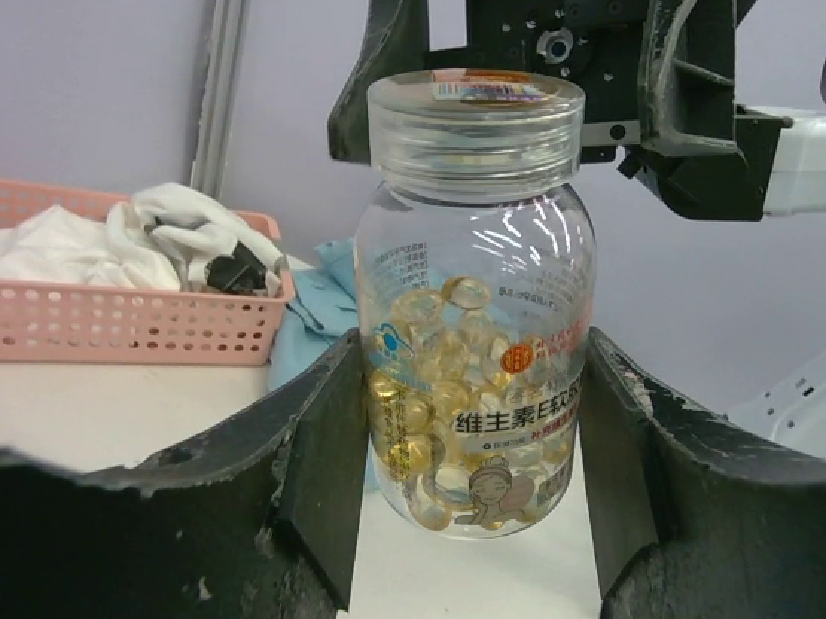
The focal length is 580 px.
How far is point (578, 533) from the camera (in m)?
0.51
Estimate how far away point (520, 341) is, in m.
0.10
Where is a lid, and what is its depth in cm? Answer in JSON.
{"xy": [468, 133], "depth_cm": 9.2}
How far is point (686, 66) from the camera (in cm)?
18.9
